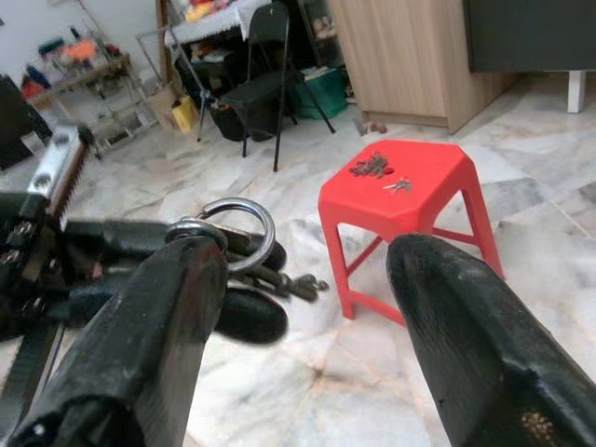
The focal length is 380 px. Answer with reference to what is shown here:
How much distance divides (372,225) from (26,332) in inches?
26.57

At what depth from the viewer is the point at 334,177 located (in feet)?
2.933

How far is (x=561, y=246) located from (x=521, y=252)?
101 millimetres

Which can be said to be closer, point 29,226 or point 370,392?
point 29,226

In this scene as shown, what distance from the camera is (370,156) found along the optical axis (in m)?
0.911

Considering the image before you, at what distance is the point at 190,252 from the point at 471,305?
0.058m

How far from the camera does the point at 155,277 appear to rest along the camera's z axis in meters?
0.072

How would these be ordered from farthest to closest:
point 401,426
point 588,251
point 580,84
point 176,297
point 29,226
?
point 580,84 → point 588,251 → point 401,426 → point 29,226 → point 176,297

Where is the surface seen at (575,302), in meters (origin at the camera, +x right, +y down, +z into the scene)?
(0.684, 0.203, 0.905)

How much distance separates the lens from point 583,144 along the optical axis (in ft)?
4.355

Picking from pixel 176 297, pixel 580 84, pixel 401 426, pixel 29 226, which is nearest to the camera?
pixel 176 297

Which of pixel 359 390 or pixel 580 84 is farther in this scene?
pixel 580 84

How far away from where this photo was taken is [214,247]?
0.098 meters

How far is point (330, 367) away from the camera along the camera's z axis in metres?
1.001

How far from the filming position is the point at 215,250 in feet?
0.316

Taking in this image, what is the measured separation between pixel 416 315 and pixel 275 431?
3.194 ft

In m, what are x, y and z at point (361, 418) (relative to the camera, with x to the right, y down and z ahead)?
(0.155, 0.465, 0.868)

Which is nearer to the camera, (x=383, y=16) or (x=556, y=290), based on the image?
(x=556, y=290)

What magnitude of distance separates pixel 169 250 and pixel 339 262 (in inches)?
35.38

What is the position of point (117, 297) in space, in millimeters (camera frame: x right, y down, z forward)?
(-32, 14, 68)

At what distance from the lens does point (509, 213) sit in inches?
47.25

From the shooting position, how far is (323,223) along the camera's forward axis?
902mm

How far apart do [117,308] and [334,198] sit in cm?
77.2
